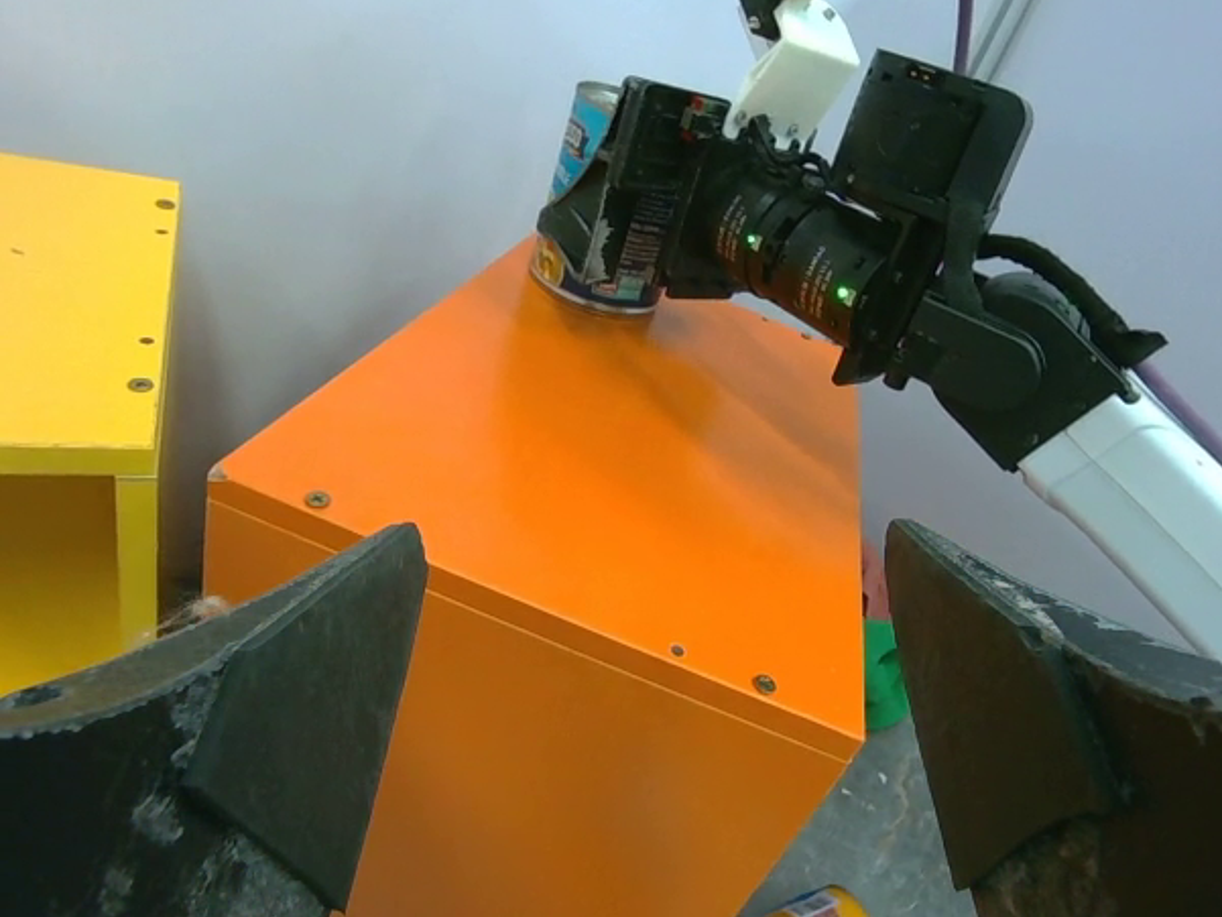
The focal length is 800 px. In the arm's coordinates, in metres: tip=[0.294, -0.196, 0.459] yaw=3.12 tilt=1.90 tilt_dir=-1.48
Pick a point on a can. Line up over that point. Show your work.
Can: at (572, 214)
Going straight down, the gripper lands at: (526, 844)
Offset right in the image ≈ -0.036 m (measured parallel to the ground, though from here the point appears right of the landing spot)
Offset up in the image ≈ 0.308 m
Image right, in the arm's axes = (cos(yaw), sin(yaw)) = (cos(3.12), sin(3.12)) = (-1.000, 0.022)
Image up, in the arm's axes = (-sin(yaw), cos(yaw)) = (-0.022, -1.000)
Move = offset right × image right + offset up × image up = -0.036 × (-1.000, 0.022) + 0.308 × (-0.022, -1.000) = (0.029, -0.309) m
New position = tip + move = (0.294, -0.196) + (0.029, -0.309) = (0.323, -0.505) m
Length of the move = √(0.029² + (-0.309)²) = 0.310 m
Lined up before the move (within 0.02 m)? 0.310 ≥ 0.02, so no
